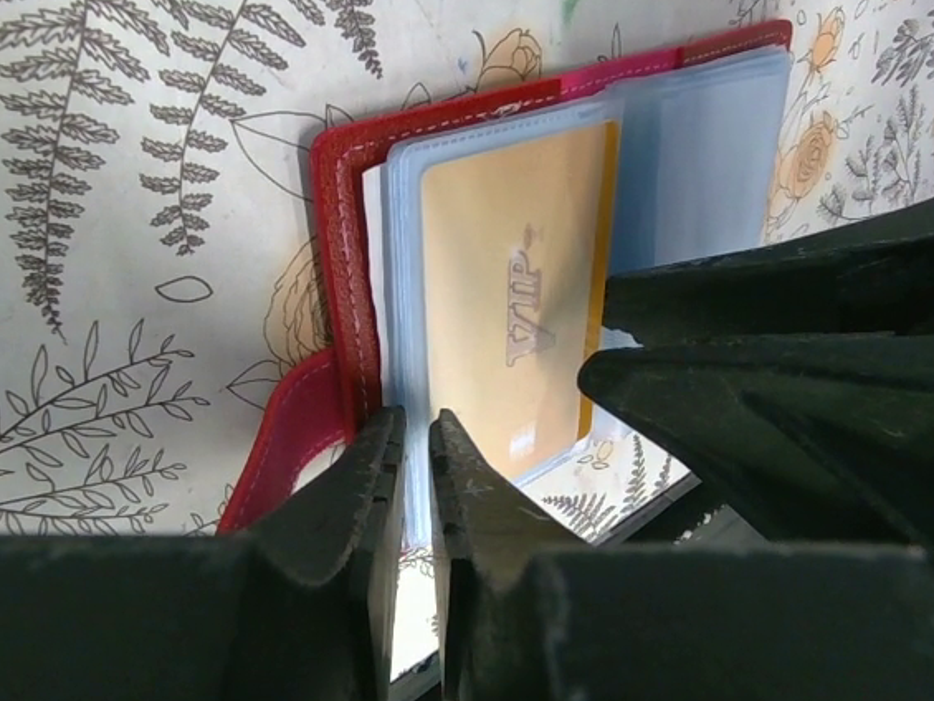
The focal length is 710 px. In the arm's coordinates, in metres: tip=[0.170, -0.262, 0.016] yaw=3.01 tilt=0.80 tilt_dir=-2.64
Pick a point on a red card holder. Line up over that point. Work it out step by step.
Red card holder: pixel (324, 399)
Going straight down, the gripper lands at: (413, 422)
Gap right in the image: about -0.018 m
Gap up in the image: about 0.011 m
Image right, in the arm's axes = (cos(yaw), sin(yaw)) = (cos(3.01), sin(3.01)) = (-0.991, 0.131)
Image up, in the arm's axes = (-sin(yaw), cos(yaw)) = (-0.131, -0.991)
Move = gap right * image right + gap up * image up = -0.018 * (-0.991, 0.131) + 0.011 * (-0.131, -0.991) = (0.016, -0.013) m
Target = tip + move = (0.170, -0.262) + (0.016, -0.013) = (0.186, -0.275) m
Length of the move = sqrt(0.016^2 + (-0.013)^2) = 0.021 m
Already lined up (within 0.02 m)? 0.021 >= 0.02, so no
